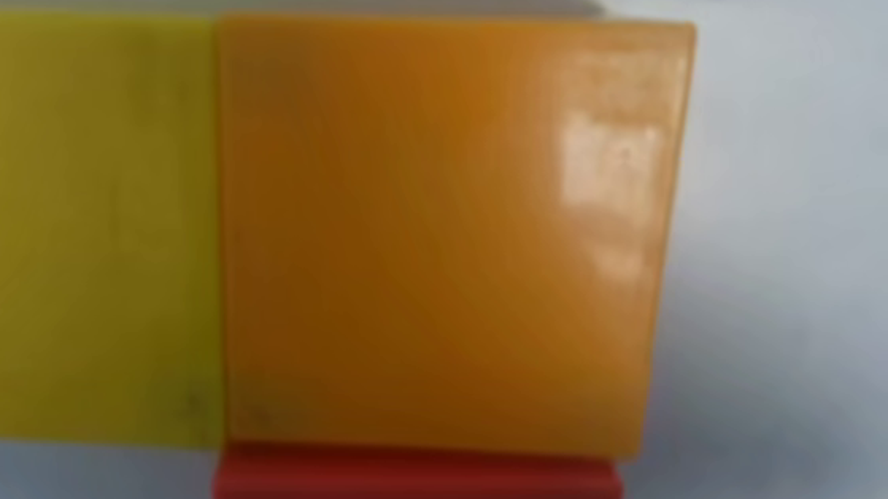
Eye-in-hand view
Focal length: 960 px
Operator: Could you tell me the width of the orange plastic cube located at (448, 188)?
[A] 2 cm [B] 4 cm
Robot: [B]
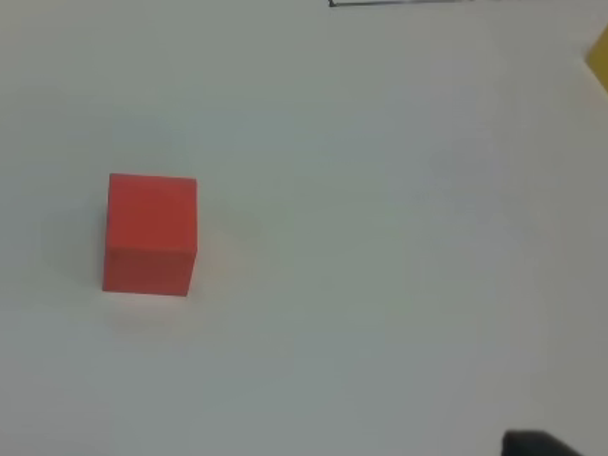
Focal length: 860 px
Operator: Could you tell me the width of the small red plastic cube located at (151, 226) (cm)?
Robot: 4 cm
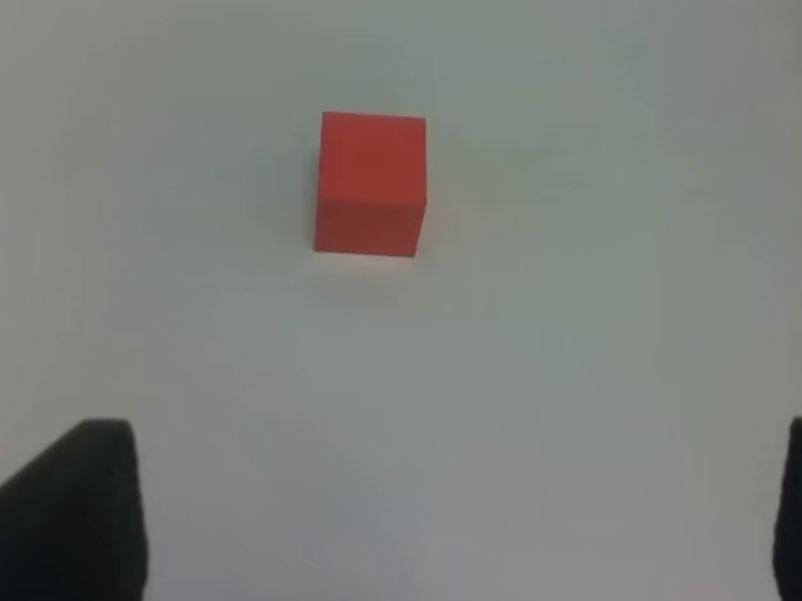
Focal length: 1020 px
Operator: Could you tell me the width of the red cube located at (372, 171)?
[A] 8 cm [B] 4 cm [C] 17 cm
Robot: [B]
